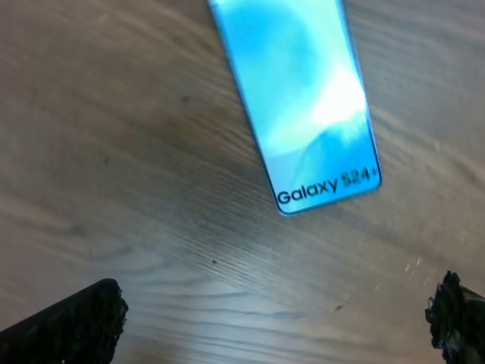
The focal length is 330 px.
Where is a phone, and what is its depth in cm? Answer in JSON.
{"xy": [286, 35], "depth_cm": 19.8}
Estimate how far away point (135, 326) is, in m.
0.259
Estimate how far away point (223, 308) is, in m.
0.257
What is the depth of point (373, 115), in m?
0.220
